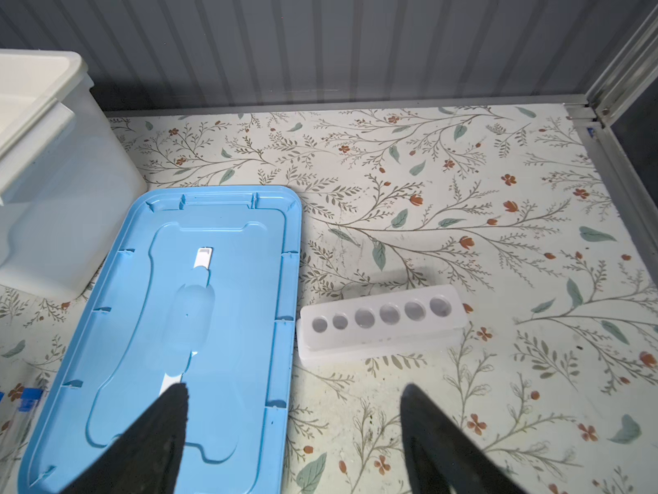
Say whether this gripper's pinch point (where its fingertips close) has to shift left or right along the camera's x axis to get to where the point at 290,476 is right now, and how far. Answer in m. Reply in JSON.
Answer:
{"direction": "left", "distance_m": 0.021}

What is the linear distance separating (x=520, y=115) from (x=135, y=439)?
532 millimetres

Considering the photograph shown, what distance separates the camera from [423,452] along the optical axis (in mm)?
85

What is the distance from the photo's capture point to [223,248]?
335 millimetres

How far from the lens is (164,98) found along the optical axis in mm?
496

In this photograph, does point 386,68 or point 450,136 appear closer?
point 450,136

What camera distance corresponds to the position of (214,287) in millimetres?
312

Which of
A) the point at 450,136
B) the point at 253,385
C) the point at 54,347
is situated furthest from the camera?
the point at 450,136

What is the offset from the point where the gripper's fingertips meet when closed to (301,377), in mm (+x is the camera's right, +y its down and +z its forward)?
(-15, 71, 179)

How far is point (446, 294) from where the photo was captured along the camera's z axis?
10.25 inches

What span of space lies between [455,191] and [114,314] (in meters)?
0.44

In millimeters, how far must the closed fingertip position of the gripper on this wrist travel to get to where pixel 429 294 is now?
194

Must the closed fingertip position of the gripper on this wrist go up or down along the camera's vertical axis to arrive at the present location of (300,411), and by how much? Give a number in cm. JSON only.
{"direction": "down", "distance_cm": 9.5}

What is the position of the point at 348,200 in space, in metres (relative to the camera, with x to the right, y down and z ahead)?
(0.024, -0.058, 0.371)

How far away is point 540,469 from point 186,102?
666 millimetres

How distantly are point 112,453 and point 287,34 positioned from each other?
48.9 centimetres

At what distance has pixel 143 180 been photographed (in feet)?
1.23

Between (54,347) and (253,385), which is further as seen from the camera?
(54,347)

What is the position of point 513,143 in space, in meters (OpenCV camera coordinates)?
(0.244, -0.131, 0.405)

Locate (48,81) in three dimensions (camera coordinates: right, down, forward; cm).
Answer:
(-32.7, -18.2, 27.9)

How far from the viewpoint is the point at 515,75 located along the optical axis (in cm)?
45.6

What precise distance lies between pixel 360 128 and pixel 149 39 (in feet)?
1.21

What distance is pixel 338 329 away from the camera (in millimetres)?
247

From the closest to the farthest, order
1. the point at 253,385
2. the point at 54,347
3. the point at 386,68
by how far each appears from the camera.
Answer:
the point at 253,385
the point at 54,347
the point at 386,68

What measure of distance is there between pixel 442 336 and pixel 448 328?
0.01 m

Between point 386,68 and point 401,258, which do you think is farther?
point 386,68

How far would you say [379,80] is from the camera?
1.517 feet
